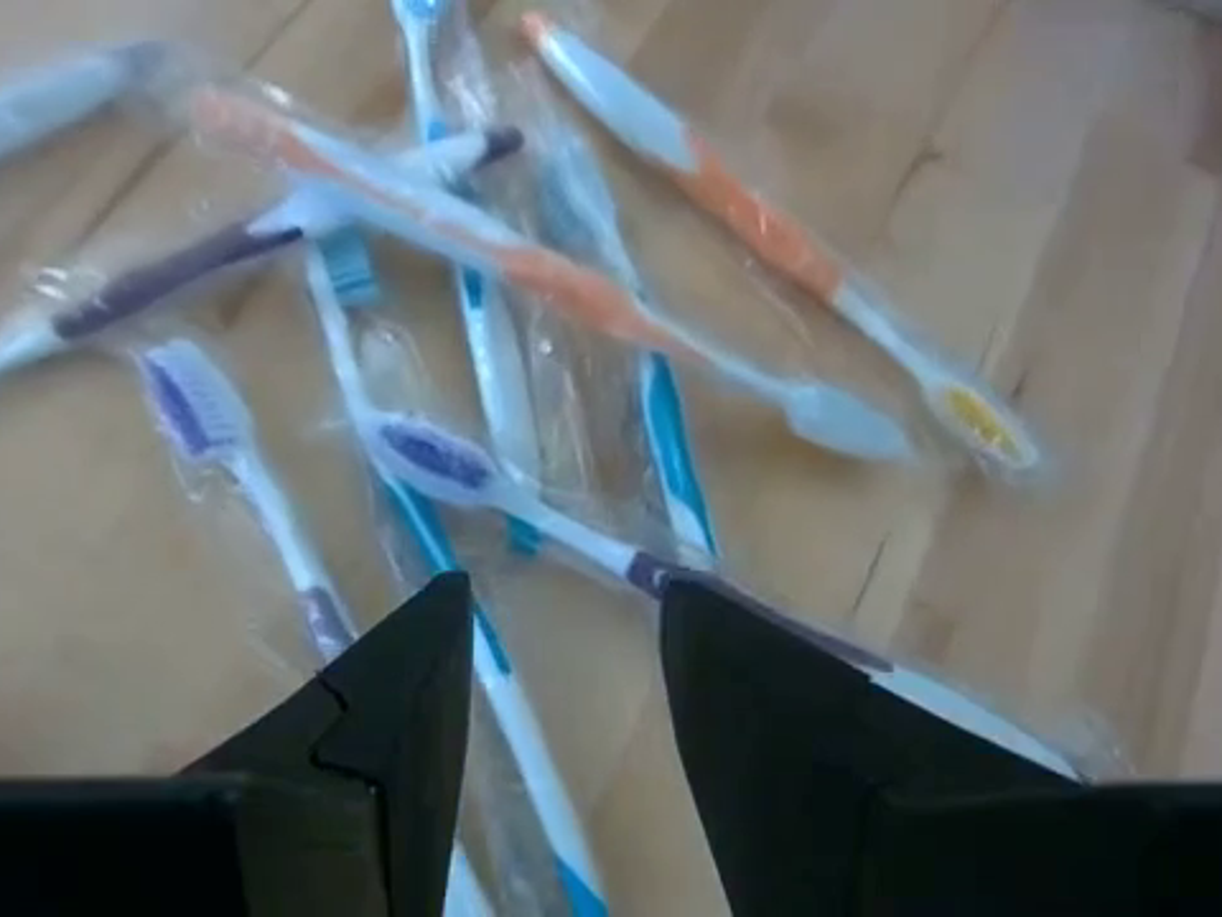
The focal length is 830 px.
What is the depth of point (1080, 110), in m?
0.260
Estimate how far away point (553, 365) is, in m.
0.208
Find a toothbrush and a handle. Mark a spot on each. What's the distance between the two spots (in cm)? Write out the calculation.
Toothbrush: at (439, 220), depth: about 19.5 cm
Handle: at (161, 278), depth: about 19.8 cm
Difference across the image: about 6.8 cm
Depth difference = 19.8 - 19.5 = 0.3 cm
Straight-line distance = sqrt(difference across the image^2 + depth difference^2) = sqrt(6.8^2 + 0.3^2) = 6.8 cm
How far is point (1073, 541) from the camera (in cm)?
21.1
